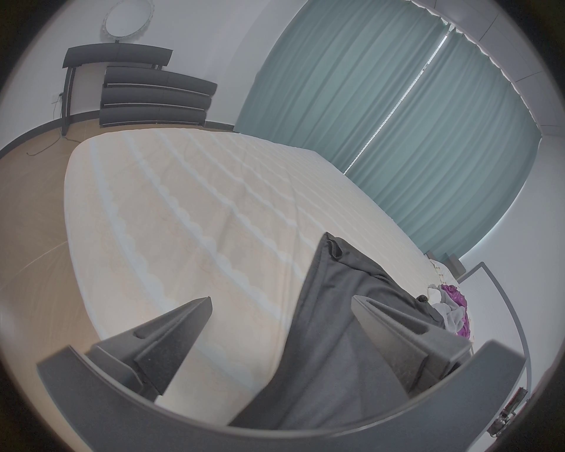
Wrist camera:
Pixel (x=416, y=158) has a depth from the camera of 43 inches.
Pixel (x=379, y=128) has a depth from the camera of 46 inches.
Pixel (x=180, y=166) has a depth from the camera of 10 inches.
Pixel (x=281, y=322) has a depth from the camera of 6 inches.
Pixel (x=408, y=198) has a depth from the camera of 50 inches.
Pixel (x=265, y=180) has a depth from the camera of 15 inches.
